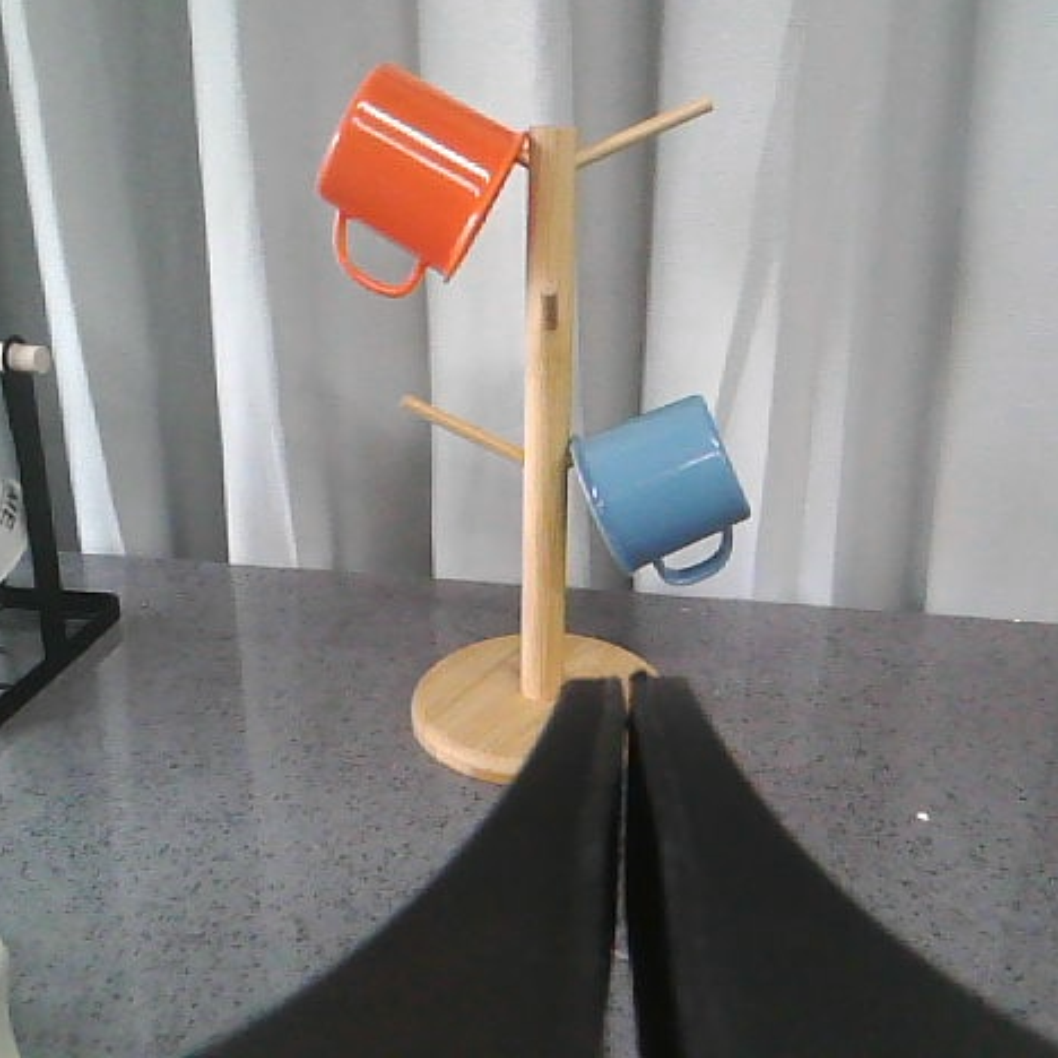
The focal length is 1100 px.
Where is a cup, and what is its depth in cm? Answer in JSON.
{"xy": [656, 475], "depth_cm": 49.8}
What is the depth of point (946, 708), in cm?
58.3
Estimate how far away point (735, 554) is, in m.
0.684
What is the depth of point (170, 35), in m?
0.641
